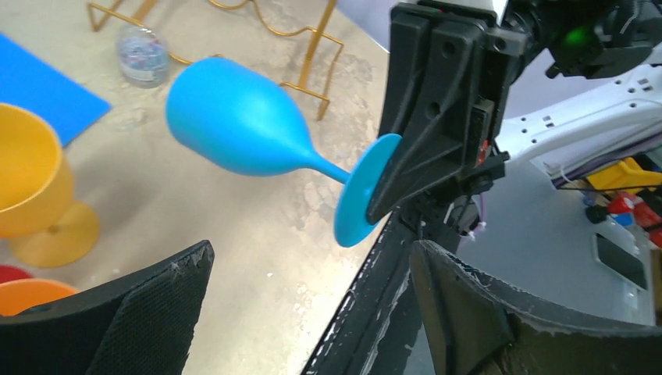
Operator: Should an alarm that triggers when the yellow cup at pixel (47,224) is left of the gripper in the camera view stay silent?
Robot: no
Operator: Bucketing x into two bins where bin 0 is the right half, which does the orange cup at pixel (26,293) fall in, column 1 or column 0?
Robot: column 1
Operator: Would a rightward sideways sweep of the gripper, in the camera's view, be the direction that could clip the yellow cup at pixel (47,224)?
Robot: no
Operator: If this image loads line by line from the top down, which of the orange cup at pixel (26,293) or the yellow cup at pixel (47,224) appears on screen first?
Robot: the yellow cup
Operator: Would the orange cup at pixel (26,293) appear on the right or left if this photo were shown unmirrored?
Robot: left
